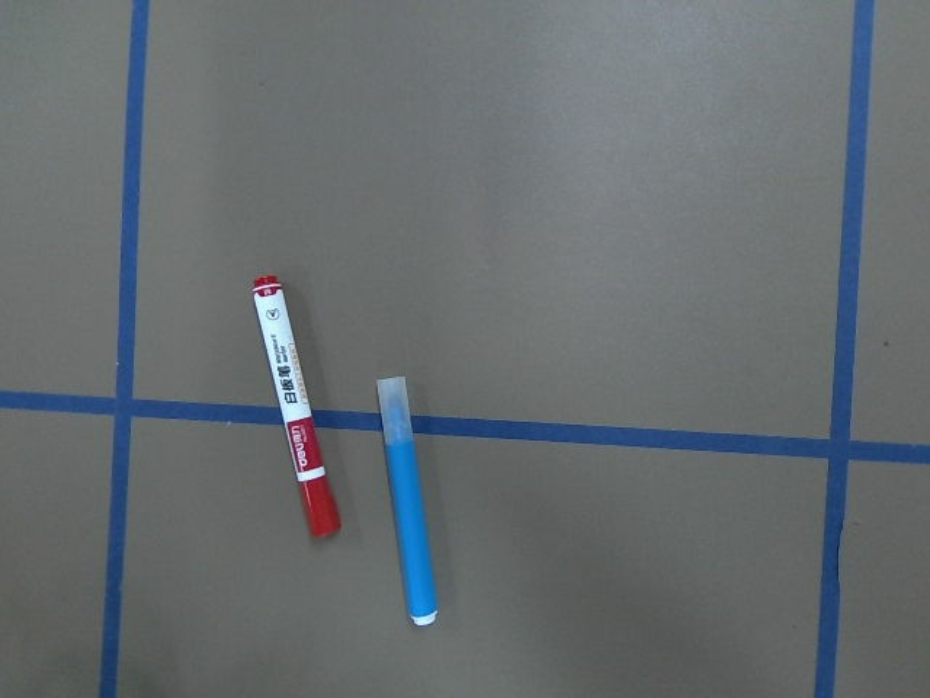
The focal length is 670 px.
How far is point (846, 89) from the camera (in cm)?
35.3
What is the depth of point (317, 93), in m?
0.38
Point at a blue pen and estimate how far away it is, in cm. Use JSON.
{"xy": [393, 388], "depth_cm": 36.0}
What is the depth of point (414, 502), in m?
0.36
